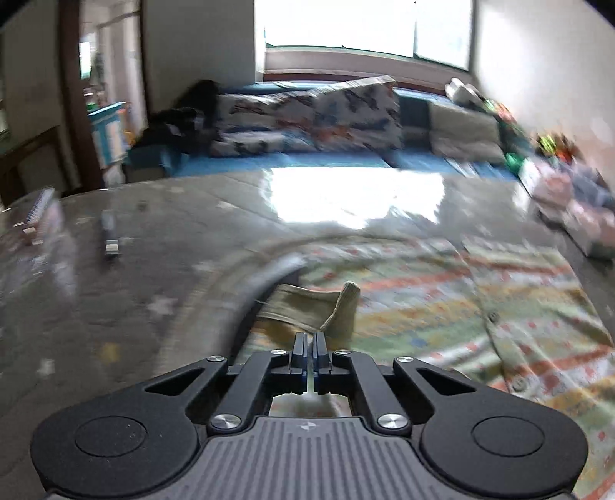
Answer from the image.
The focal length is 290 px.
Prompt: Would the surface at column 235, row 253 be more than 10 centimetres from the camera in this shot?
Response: Yes

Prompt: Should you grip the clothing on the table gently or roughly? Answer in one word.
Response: Gently

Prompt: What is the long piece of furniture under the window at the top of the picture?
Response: It is a blue sofa with cushions on it.

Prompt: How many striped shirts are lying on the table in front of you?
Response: One shirt

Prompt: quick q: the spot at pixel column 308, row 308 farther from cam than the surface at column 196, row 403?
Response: Yes

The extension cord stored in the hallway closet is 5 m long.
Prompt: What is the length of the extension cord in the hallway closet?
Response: The extension cord in the hallway closet is 5 m long.

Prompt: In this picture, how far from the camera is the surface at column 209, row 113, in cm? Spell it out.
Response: One hundred forty-five centimetres

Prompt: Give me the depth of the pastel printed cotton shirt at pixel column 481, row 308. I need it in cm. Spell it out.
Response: Twenty-two centimetres

